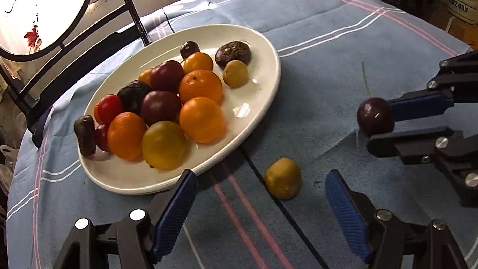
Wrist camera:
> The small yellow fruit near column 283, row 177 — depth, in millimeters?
Approximately 133 millimeters.
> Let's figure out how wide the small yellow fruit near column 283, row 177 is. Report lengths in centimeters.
Around 2.7 centimeters across.
